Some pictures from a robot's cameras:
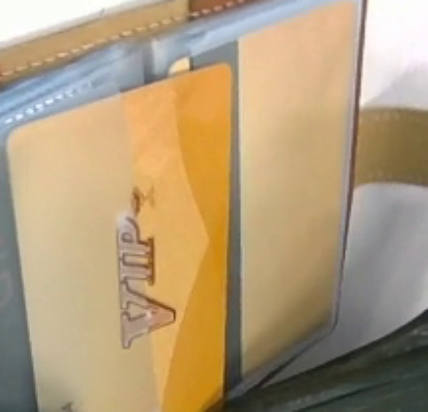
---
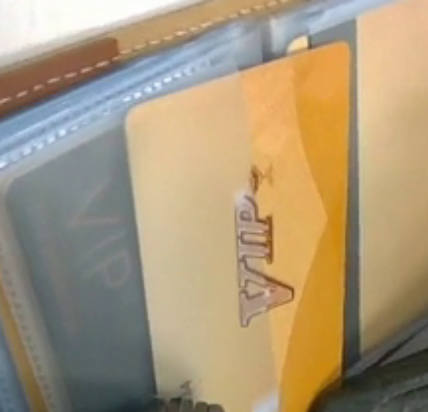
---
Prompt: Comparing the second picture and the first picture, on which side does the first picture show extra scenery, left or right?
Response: Right.

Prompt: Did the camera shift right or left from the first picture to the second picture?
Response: Left.

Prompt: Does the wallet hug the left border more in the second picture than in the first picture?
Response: No.

